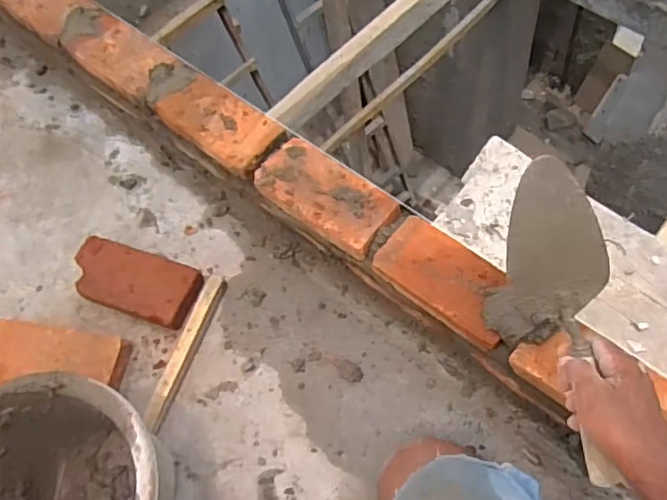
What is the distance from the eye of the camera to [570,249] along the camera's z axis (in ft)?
1.75

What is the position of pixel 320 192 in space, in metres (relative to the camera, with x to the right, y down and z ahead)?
(-0.014, -0.077, 0.823)

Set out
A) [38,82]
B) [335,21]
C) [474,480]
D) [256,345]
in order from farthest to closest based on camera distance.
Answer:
[335,21] → [38,82] → [256,345] → [474,480]

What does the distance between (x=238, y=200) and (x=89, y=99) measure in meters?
0.35

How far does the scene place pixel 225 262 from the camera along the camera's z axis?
0.96 meters

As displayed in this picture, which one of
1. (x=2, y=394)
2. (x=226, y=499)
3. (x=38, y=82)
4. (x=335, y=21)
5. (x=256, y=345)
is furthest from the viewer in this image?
(x=335, y=21)

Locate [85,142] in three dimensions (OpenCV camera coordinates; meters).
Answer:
(-0.409, -0.181, 1.093)

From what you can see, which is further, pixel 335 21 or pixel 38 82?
pixel 335 21

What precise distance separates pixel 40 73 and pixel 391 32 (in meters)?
1.07

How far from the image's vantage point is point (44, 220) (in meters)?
1.04

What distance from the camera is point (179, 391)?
0.86 meters

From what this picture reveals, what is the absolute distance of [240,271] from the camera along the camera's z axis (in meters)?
0.94

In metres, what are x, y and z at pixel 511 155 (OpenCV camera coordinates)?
(0.458, -0.243, 1.494)

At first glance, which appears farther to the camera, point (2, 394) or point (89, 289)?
point (89, 289)

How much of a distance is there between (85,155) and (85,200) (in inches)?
3.45

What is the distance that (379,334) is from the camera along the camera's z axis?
85.3 centimetres

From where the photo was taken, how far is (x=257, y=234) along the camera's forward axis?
3.156ft

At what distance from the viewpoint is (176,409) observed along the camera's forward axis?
853mm

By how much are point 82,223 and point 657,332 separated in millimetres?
1166

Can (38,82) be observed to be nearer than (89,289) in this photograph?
No

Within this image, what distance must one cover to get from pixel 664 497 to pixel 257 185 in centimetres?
61.6

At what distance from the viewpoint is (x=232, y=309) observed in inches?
35.85

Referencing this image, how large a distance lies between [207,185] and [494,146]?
79.2 centimetres
